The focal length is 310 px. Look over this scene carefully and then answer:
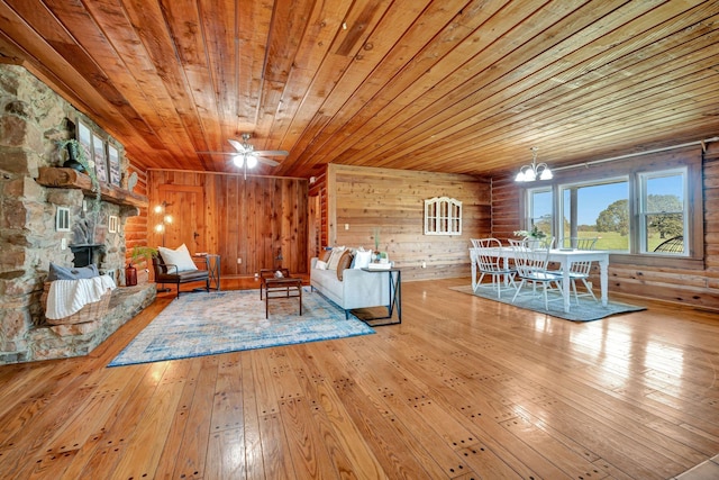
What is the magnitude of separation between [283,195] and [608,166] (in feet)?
22.2

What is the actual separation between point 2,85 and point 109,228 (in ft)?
7.18

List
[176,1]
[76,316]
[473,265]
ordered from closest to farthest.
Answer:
1. [176,1]
2. [76,316]
3. [473,265]

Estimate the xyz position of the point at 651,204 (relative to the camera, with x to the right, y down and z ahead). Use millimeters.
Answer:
(4800, -592, 5160)

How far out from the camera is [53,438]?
1.66 meters

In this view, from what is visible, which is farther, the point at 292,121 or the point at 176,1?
the point at 292,121

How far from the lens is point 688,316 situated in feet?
13.3

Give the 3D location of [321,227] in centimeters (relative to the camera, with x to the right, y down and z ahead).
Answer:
(-82, -27, 684)

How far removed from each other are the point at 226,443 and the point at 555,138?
5300mm

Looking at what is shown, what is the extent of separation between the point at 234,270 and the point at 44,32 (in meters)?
5.80

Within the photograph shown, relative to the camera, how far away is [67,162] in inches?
122

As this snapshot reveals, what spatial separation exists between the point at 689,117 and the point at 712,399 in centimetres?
342

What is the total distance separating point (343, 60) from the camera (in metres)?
2.54

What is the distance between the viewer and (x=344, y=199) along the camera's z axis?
6414 mm

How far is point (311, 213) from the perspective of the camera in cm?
819

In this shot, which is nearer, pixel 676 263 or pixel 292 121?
pixel 292 121

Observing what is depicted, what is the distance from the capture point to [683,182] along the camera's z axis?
15.7 ft

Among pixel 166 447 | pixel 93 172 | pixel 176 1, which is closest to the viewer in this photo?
pixel 166 447

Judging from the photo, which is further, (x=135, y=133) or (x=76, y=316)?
(x=135, y=133)

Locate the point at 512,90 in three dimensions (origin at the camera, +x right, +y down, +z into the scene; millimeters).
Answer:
(1488, -1450, 3041)

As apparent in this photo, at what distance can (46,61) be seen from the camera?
103 inches

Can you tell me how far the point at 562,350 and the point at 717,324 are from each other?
2.47 metres

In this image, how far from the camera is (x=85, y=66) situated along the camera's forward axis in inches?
106
